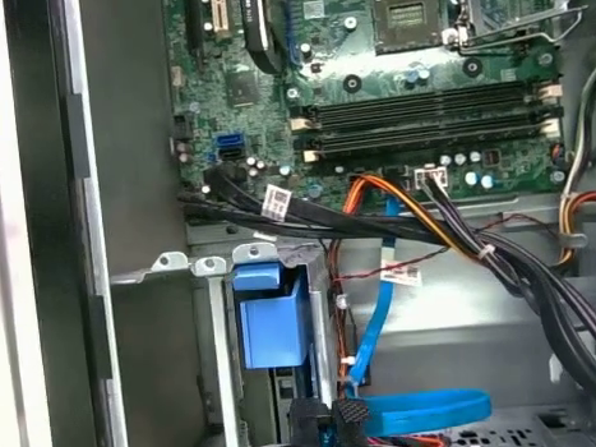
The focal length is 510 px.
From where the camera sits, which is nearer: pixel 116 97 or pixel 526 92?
pixel 116 97

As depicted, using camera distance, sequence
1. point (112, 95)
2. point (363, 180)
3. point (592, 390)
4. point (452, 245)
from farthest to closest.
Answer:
1. point (363, 180)
2. point (452, 245)
3. point (112, 95)
4. point (592, 390)

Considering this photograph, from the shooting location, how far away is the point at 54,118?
0.604 feet

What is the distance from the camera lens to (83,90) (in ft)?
0.622

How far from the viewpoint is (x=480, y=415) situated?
7.23 inches

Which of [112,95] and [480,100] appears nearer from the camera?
[112,95]

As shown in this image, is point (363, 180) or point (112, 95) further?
point (363, 180)

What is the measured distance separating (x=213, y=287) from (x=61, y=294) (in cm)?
5.6

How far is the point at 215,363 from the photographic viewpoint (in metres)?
0.353

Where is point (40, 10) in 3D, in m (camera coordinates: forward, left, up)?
(0.184, 0.095, 0.078)

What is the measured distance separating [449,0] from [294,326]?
0.779ft

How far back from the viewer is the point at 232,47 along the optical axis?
13.17 inches

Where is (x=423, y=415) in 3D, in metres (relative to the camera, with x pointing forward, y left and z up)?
(0.169, -0.042, -0.064)

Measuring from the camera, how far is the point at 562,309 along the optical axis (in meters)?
0.231

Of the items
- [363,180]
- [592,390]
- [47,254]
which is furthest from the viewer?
[363,180]

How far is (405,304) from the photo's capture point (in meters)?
0.341

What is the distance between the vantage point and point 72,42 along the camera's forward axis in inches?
7.46

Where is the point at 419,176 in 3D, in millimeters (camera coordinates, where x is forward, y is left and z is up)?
(300, -71, 27)

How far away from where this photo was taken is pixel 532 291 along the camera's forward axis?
25.2 cm

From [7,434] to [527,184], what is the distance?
16.37 inches

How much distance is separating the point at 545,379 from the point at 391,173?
0.562 ft

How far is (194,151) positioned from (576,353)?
0.809 ft

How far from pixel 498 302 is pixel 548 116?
121mm
